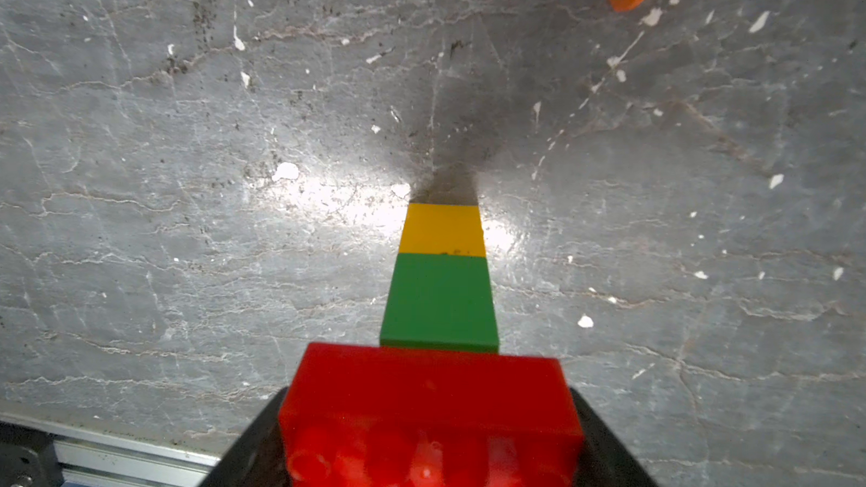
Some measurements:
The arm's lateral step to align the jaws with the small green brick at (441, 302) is 0.2 cm right.
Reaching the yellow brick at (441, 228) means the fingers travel 0.3 cm right, 1.2 cm up and 6.3 cm forward.
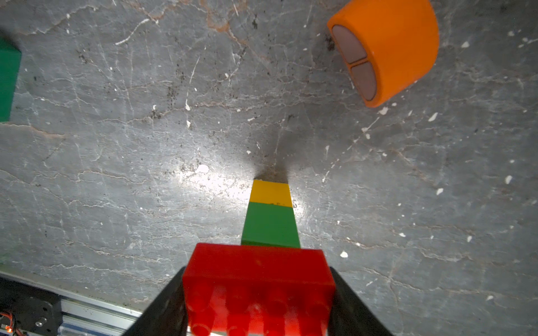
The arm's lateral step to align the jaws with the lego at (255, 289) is 0.2 cm left.
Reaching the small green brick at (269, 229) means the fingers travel 0.6 cm right, 0.8 cm up and 2.2 cm forward.
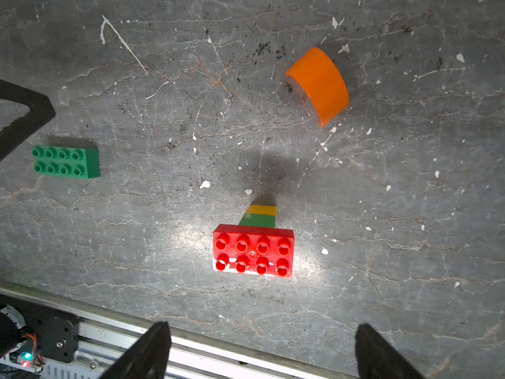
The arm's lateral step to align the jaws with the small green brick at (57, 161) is 23.9 cm left.
